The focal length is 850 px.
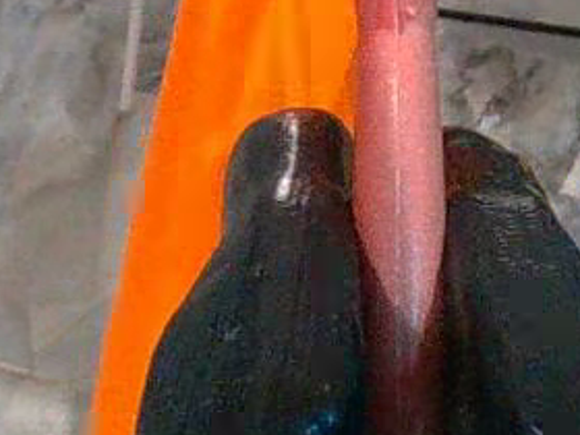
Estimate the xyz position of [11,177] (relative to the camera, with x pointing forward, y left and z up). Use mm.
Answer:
(1142, 375, 57)

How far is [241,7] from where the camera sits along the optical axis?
161 mm

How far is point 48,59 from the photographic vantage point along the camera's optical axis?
131.2cm

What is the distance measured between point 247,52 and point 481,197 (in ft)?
0.309

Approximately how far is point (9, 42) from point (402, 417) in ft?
4.526

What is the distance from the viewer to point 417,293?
0.070 metres

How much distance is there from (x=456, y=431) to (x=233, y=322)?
0.019 m

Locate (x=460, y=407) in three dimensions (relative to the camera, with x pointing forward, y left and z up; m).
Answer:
(0.065, -0.013, -0.014)

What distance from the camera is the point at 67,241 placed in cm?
107.6

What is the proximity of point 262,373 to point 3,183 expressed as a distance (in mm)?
1142

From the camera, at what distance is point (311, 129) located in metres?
0.083

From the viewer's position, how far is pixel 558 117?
1326mm

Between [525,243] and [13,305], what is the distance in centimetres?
100.6

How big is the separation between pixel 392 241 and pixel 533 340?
0.014m

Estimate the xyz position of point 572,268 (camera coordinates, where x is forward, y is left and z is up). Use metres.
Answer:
(0.068, -0.023, -0.004)

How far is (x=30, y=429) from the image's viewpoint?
0.917m

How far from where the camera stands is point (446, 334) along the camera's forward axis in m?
0.070

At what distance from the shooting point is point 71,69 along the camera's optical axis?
1.300 m
